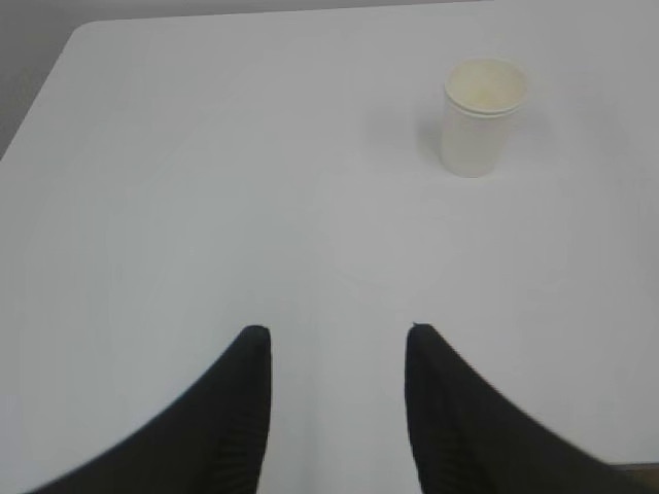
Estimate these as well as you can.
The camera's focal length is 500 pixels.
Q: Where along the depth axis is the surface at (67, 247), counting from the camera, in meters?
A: About 0.442 meters from the camera.
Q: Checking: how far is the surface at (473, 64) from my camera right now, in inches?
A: The camera is 17.2 inches from the surface at (473, 64).
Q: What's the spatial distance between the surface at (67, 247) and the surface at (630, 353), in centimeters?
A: Roughly 45.0 centimeters.
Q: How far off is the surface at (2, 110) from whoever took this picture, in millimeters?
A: 785 millimeters from the camera.
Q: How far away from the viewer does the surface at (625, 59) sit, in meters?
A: The camera is 0.558 meters from the surface at (625, 59).
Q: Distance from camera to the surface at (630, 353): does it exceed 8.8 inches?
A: Yes.
